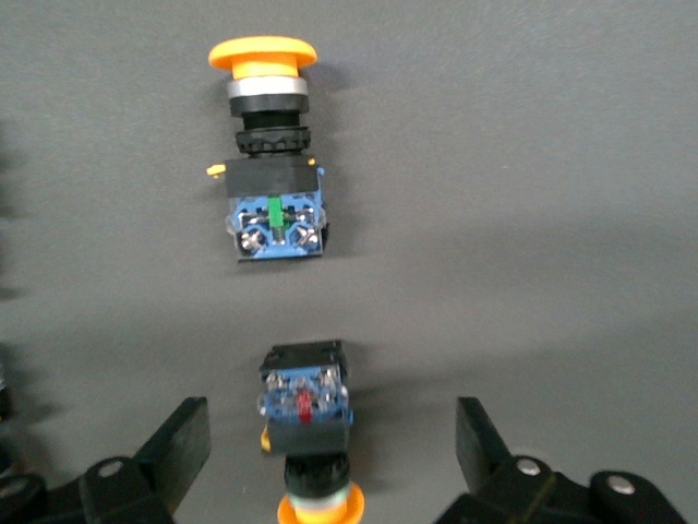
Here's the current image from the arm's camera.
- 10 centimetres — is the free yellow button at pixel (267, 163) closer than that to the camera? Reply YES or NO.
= NO
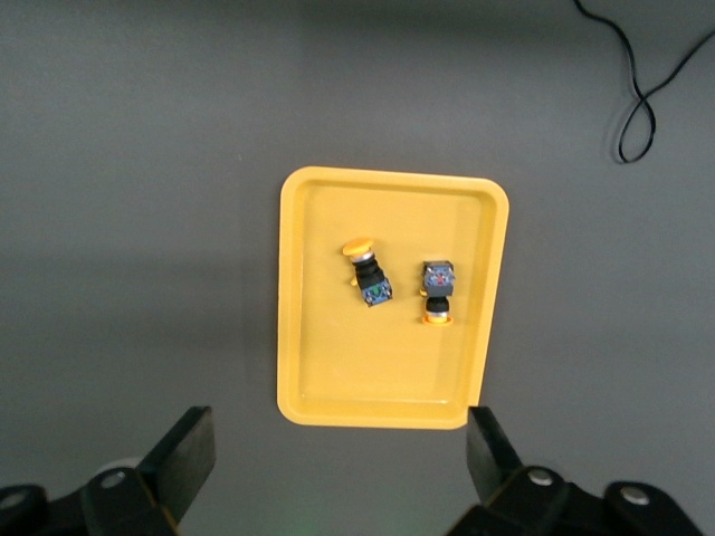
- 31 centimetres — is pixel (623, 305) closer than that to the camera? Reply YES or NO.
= NO
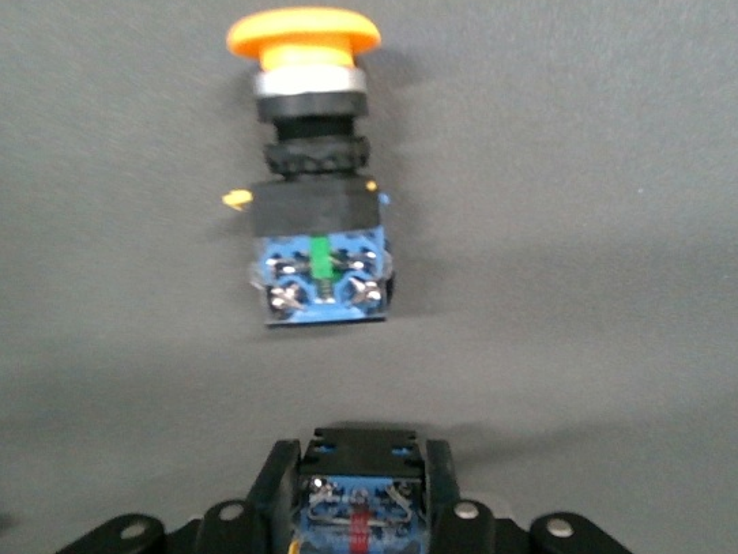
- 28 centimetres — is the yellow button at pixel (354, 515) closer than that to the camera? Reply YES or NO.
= YES
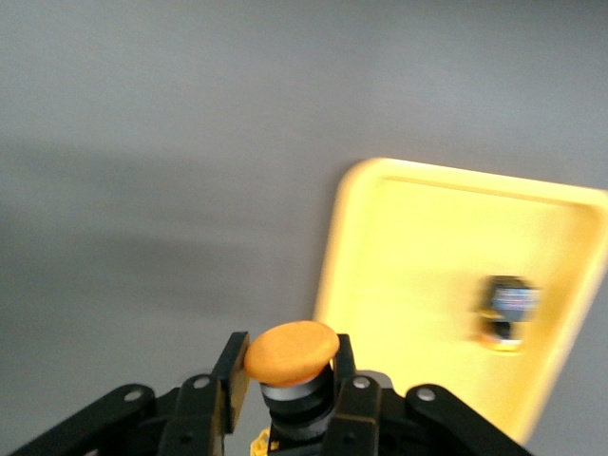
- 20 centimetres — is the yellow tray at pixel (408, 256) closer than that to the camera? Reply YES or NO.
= NO
